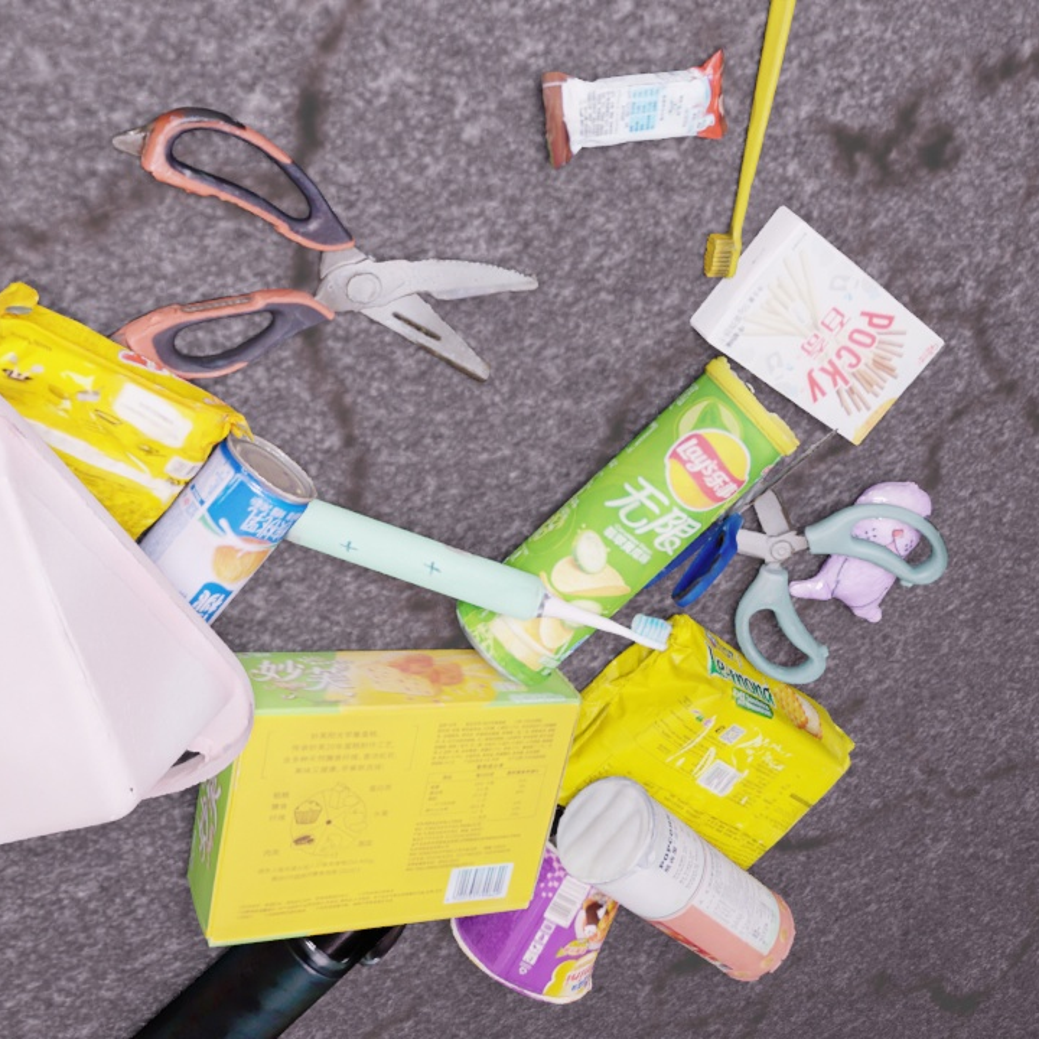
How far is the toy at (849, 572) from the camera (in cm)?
91.3
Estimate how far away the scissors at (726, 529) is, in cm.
79.6
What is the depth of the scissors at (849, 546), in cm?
88.5
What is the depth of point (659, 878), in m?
0.867
